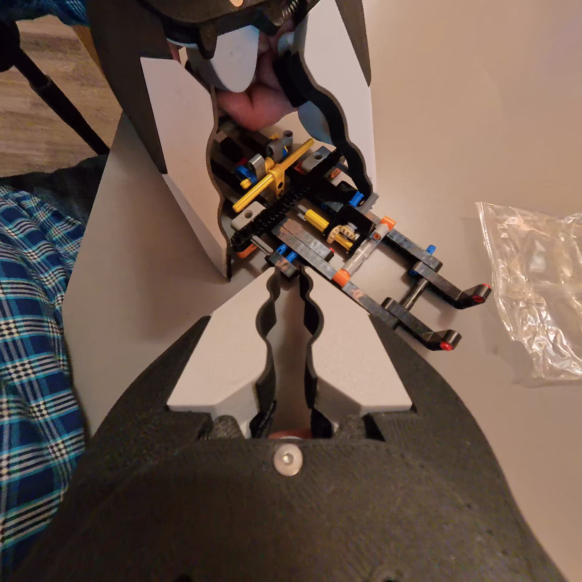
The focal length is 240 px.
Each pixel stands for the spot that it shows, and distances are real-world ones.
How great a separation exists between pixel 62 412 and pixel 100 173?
0.804ft

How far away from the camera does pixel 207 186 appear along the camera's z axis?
0.393ft

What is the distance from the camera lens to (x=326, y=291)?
10.8cm

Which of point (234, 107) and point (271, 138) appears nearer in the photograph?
point (234, 107)

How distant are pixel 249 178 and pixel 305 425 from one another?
0.148 m

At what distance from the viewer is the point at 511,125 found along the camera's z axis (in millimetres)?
193

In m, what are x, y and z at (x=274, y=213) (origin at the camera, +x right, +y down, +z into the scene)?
(-0.010, -0.048, 0.151)

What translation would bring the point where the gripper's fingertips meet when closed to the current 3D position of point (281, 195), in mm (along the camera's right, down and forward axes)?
(-7, -48, 8)

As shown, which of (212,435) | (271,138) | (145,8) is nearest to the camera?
(212,435)

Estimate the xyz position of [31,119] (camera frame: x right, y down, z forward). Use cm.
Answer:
(-117.8, -78.0, 110.9)

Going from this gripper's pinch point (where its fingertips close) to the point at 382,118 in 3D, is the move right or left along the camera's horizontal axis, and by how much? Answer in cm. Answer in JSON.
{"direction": "right", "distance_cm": 7.2}

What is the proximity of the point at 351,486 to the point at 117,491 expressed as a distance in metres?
0.043

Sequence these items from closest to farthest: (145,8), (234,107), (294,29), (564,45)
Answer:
(145,8)
(294,29)
(234,107)
(564,45)

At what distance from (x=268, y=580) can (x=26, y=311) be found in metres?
0.156

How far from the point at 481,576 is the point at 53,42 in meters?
2.119

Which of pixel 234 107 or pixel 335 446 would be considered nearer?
pixel 335 446

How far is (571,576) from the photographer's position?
0.396 ft

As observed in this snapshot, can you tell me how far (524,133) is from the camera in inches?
7.52

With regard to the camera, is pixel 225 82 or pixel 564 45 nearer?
pixel 225 82

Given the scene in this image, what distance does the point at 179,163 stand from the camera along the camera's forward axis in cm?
11.1

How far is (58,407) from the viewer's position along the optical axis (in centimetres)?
11.7

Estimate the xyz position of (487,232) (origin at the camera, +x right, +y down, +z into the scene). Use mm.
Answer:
(135, -40, 167)

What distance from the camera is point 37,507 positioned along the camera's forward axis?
9.4cm

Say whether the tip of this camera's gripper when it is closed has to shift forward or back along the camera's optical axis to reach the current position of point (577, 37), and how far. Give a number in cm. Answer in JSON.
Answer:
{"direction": "forward", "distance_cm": 6.7}

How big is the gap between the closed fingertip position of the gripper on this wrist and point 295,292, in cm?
1.7

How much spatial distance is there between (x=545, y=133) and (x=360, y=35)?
183 millimetres

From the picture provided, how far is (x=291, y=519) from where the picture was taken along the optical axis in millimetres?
42
